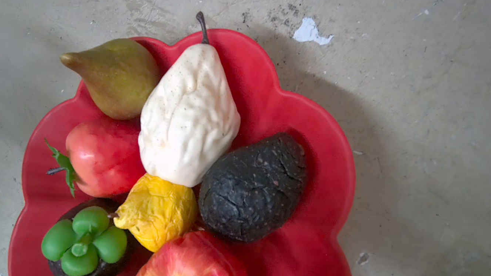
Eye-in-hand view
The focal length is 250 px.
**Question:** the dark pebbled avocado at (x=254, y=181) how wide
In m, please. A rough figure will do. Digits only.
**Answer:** 0.07

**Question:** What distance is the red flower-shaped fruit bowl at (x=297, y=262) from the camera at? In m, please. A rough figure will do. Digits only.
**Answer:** 0.16

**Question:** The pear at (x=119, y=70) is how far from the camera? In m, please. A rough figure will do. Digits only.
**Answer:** 0.16

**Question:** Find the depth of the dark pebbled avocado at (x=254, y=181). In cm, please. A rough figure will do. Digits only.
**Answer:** 15

